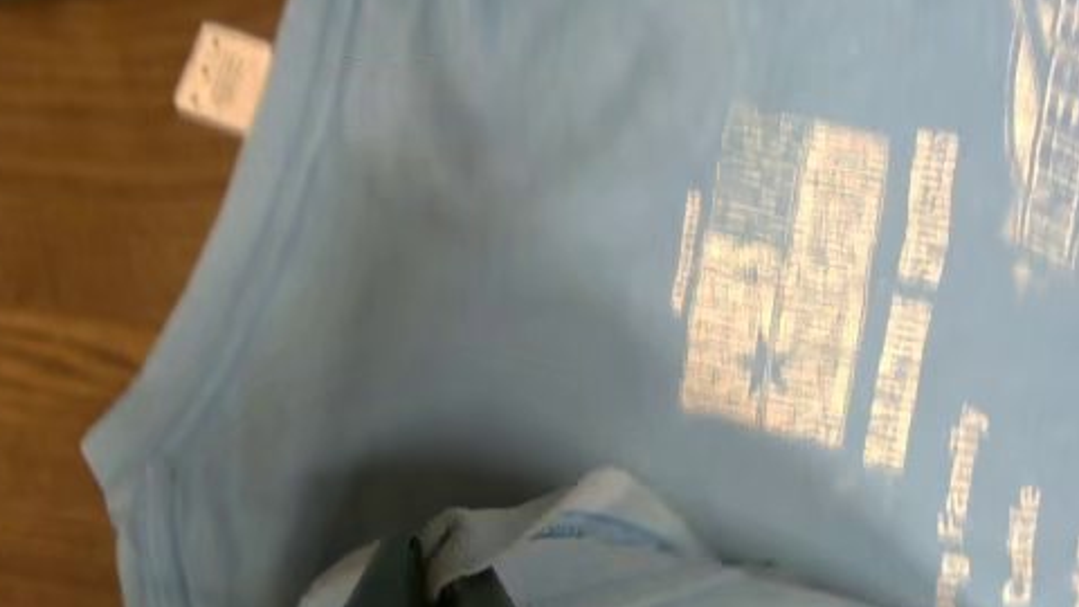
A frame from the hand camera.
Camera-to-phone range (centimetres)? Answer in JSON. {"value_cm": null}
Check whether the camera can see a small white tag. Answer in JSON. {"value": true}
